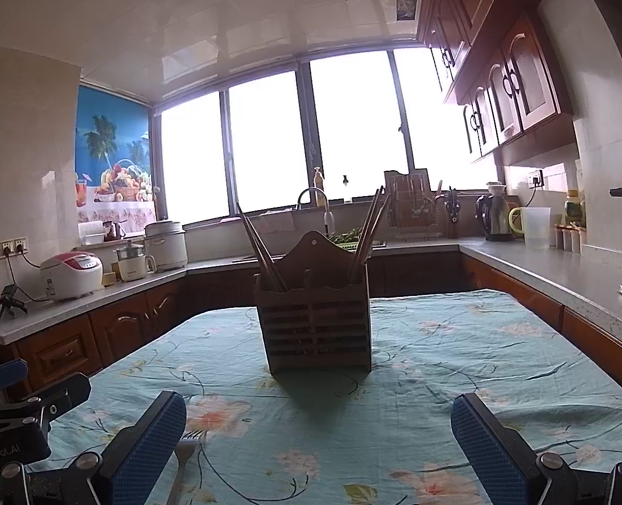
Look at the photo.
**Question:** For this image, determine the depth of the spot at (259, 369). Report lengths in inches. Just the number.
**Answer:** 15.9

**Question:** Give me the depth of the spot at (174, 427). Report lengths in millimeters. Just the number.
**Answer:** 85

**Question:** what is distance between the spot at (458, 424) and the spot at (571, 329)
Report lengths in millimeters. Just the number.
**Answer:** 486

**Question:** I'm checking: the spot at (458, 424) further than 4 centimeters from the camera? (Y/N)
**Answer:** Y

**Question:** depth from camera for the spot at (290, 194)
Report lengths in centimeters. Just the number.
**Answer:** 207.3

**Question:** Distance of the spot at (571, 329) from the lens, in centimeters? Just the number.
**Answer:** 38.7

